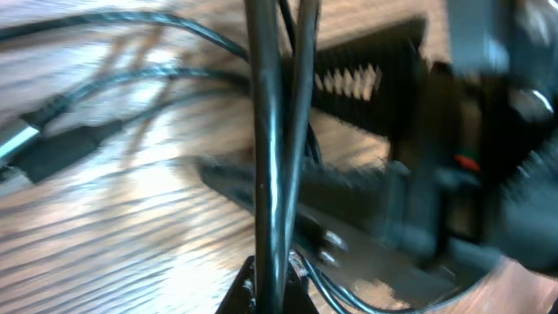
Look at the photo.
Determine whether the spot at (x=200, y=242) is positioned at a distance of less than 40 cm from the camera.
Answer:
Yes
Is it the case that the spot at (x=73, y=25) lies farther from the camera than the spot at (x=285, y=4)?
Answer:
No
what is distance of the spot at (x=436, y=54) to the camera
Answer:
26.7 cm
What's the distance to the spot at (x=34, y=55) from the camera position?
Answer:
12.1 cm
